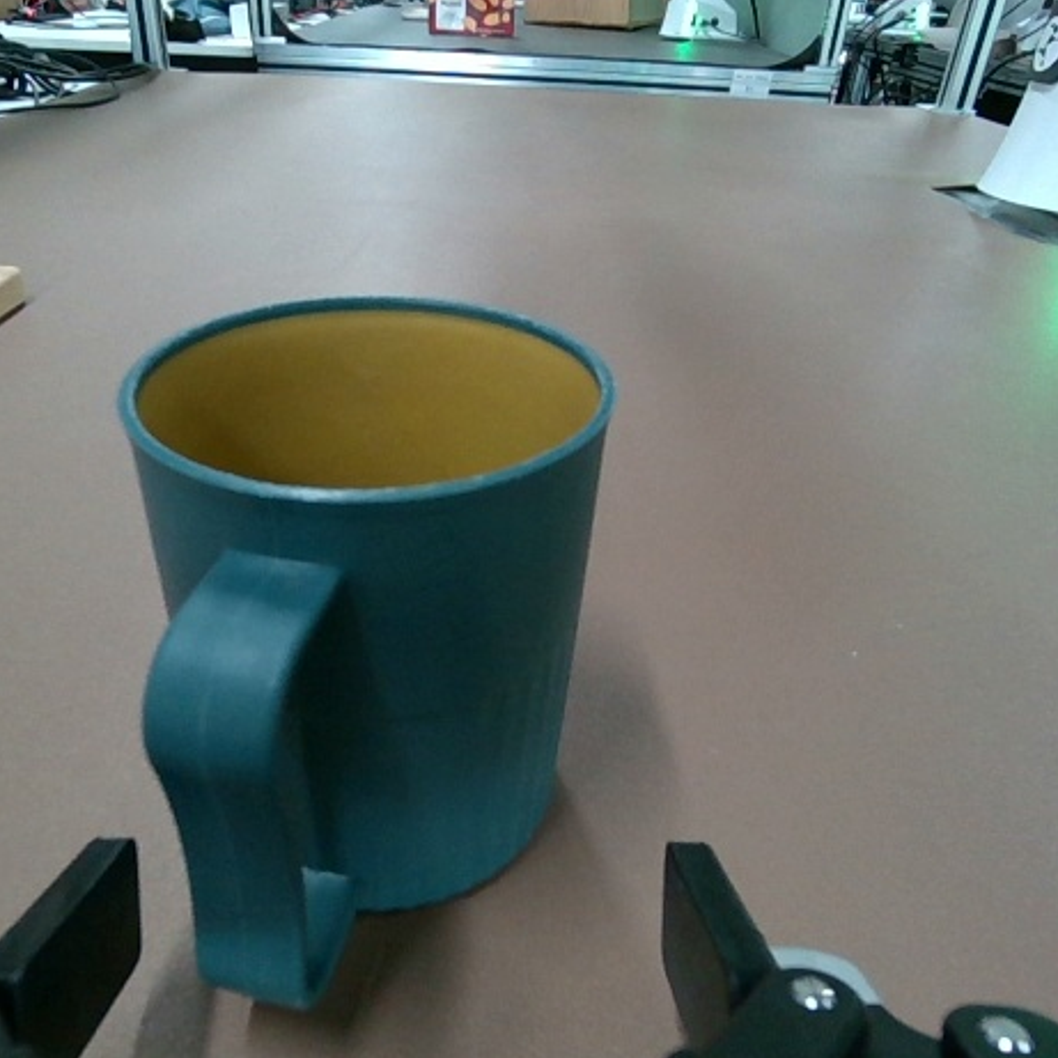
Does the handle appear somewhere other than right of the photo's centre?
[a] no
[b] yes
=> b
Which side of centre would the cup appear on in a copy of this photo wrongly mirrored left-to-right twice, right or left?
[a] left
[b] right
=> a
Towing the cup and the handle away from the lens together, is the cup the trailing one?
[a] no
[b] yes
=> a
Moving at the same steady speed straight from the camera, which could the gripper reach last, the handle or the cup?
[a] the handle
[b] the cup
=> b
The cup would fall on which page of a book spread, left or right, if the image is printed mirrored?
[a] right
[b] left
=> a
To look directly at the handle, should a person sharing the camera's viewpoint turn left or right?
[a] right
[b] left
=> b
